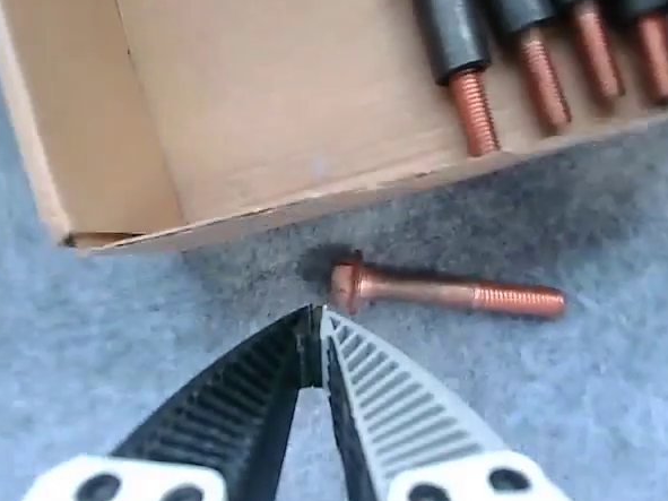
> At what distance from the camera does the spot at pixel (518, 0) appear in meters?
0.140 meters.
> Roughly how far is the spot at pixel (642, 285) from the spot at pixel (522, 200) in the actual scene in meters?
0.046 meters.
> Find the depth of the spot at pixel (630, 172). Use meters.
0.157 meters.
> The spot at pixel (655, 494) is how far from the camera in meters?
0.165 meters.
> What's the camera's distance to the spot at pixel (348, 129) in meters?
0.155 meters.
> is the camera less than 0.3 meters away from the spot at pixel (642, 285)
Answer yes or no.
Yes.
> Quick one: depth of the spot at pixel (283, 55) in meters?
0.154 meters.
> Is it more than 0.29 meters from the camera to the spot at pixel (522, 200)? Answer yes or no.
No.
